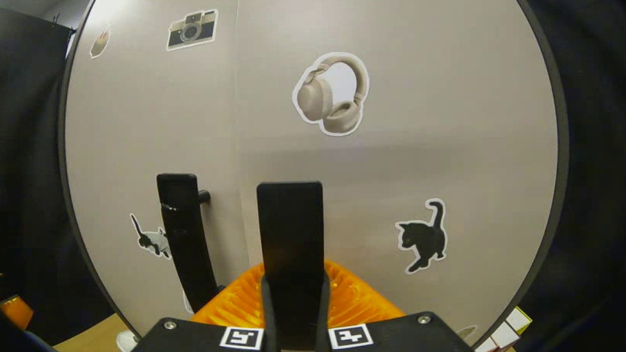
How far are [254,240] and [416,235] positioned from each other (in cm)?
11.7

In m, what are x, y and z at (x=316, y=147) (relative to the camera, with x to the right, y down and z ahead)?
(0.002, -0.021, 0.161)

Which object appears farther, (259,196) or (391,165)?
(391,165)

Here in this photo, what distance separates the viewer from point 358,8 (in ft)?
0.458

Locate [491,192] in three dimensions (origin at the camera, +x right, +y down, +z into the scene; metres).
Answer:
(0.135, 0.019, 0.151)

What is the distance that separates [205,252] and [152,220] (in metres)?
0.083

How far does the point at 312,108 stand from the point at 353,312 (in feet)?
0.446

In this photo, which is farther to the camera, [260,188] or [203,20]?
[203,20]

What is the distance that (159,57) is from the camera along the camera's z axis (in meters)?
0.166

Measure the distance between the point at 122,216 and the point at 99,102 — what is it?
14.2 centimetres

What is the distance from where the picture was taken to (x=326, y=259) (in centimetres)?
16.6

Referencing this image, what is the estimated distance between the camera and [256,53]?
0.509 ft

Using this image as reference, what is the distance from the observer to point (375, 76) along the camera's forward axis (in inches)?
5.85

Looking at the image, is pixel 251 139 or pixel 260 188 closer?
pixel 260 188

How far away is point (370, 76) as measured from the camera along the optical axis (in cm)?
14.9

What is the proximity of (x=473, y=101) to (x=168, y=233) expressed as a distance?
23.8cm

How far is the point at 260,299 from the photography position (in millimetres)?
105

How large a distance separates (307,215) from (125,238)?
213 millimetres

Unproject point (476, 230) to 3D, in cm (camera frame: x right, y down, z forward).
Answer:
(12.5, 5.1, 15.7)

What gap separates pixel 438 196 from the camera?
0.156m

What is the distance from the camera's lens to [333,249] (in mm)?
170
